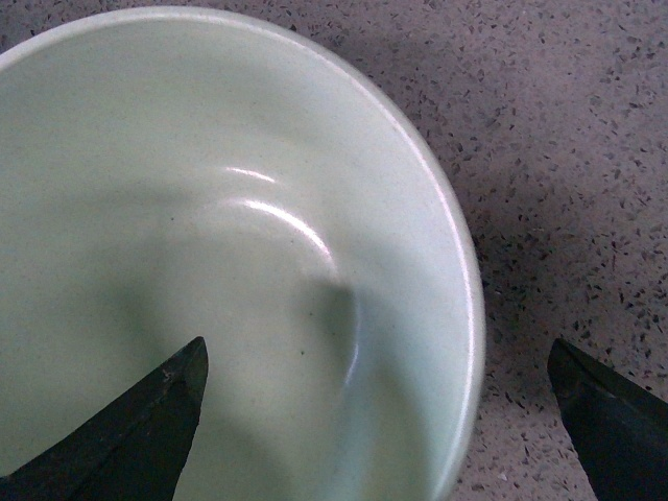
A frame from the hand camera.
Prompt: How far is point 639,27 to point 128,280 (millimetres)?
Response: 186 millimetres

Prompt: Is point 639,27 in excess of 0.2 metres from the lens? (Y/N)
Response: N

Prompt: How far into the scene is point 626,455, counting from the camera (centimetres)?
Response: 7.7 centimetres

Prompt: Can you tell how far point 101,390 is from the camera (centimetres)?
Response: 12.8 centimetres

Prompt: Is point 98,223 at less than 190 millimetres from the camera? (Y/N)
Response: Y

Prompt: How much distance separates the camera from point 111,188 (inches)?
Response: 4.8 inches

